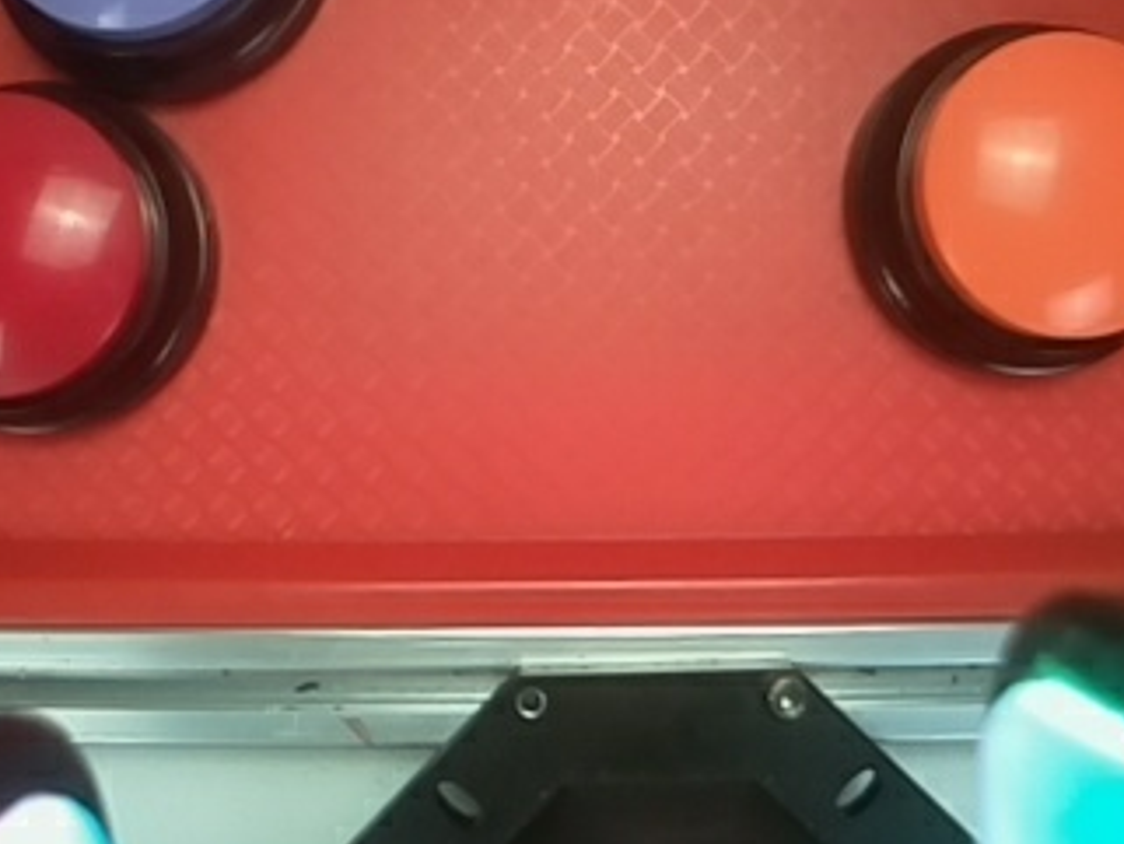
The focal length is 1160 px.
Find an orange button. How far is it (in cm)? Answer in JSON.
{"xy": [1062, 176], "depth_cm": 26.2}
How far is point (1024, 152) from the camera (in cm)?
26.3
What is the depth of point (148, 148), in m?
0.269
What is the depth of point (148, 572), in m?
0.277
